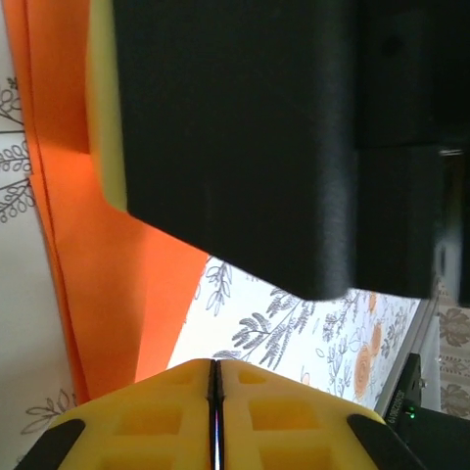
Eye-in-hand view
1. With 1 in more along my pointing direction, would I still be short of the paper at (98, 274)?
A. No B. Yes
A
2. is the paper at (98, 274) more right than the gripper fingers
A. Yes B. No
B
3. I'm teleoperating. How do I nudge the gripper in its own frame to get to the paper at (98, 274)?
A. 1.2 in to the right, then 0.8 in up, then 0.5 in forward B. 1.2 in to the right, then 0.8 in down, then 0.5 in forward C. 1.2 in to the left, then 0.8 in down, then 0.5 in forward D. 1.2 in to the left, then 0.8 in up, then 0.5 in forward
D
